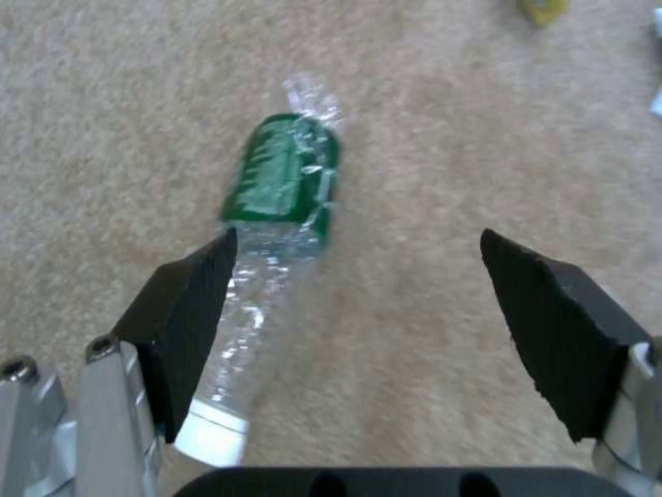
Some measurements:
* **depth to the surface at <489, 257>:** 12.3cm
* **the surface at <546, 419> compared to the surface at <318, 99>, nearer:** The surface at <546, 419>
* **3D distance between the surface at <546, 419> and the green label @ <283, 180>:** 17.5cm
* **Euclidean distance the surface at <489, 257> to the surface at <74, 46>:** 32.7cm
